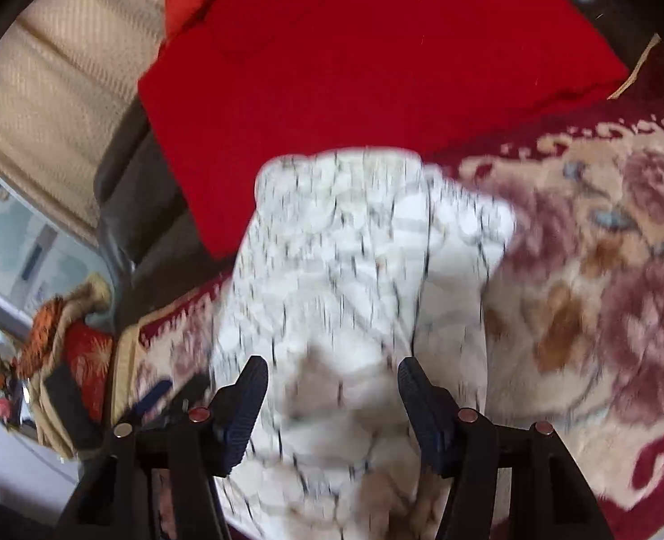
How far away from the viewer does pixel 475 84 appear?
0.894 feet

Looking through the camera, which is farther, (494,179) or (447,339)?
(494,179)

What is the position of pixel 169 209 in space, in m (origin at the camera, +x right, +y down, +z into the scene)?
(-0.380, -0.148, 0.557)

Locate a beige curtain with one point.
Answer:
[47, 105]

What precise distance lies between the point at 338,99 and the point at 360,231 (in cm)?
28.2

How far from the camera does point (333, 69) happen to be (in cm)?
33.2

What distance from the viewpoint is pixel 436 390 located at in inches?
3.28

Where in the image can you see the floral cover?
(595, 308)

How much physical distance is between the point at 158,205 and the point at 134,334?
41.2 cm

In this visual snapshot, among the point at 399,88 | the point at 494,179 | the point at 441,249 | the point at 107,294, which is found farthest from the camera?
the point at 107,294

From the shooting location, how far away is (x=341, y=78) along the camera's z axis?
1.100 feet

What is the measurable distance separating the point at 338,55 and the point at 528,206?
0.33 m

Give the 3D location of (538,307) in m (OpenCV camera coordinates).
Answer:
(0.138, 0.022, 0.146)

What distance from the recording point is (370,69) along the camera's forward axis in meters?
0.32

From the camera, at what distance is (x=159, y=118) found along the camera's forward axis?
43.8 cm

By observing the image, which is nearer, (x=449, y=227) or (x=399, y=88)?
(x=449, y=227)

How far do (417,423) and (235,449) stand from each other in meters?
0.06

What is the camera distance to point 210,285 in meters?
0.51

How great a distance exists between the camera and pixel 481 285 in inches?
5.97
